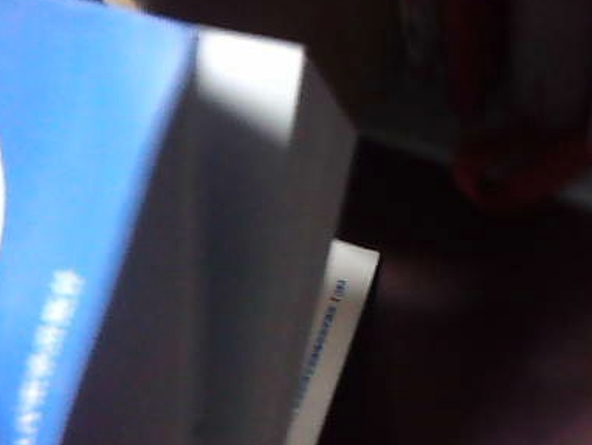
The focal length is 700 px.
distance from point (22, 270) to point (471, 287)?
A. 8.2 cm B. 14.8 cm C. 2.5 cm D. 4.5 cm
B.
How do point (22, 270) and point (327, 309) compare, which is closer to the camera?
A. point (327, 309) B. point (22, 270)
B.
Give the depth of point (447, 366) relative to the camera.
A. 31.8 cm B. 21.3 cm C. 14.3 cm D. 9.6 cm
B.
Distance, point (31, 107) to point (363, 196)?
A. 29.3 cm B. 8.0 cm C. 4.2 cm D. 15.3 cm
D.
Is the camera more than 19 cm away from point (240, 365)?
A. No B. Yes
A.
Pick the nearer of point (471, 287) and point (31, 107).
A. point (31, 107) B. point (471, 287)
A.
